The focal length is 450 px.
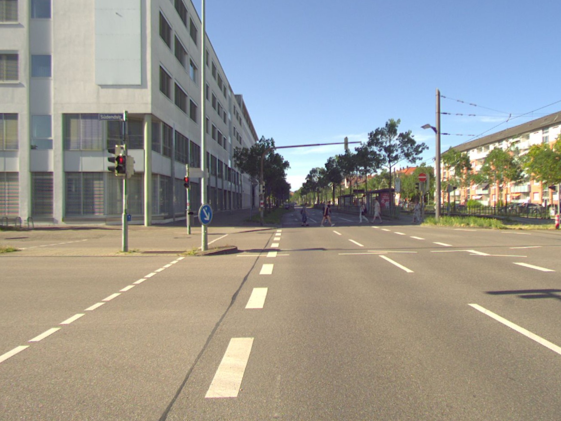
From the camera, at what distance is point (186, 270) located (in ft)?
33.3

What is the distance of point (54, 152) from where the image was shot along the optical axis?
27657 millimetres

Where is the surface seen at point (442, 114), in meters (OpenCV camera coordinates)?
(10.17, -5.87, 27.79)

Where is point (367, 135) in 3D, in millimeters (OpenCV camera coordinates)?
(8197, -6880, 41681)

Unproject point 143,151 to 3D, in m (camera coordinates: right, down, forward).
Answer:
(-8.45, -3.54, 27.74)

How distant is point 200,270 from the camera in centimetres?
1029

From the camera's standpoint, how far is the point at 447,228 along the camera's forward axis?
2580 centimetres

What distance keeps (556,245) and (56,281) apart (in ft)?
50.3

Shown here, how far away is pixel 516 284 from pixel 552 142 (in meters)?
77.8

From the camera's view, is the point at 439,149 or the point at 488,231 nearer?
the point at 488,231

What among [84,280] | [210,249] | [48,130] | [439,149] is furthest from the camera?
[48,130]

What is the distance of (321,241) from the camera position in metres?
18.2

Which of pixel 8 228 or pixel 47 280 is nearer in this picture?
pixel 47 280

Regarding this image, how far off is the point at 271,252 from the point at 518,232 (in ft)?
51.5

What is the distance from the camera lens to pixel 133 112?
1085 inches

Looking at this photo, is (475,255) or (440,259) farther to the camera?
(475,255)

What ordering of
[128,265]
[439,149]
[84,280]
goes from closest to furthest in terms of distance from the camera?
[84,280], [128,265], [439,149]

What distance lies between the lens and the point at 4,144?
27.8 meters

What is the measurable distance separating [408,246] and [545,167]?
48008 millimetres

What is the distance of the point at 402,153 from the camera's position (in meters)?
40.4

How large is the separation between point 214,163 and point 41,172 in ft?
90.9

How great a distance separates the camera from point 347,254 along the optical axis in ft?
42.2

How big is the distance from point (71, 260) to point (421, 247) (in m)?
10.7
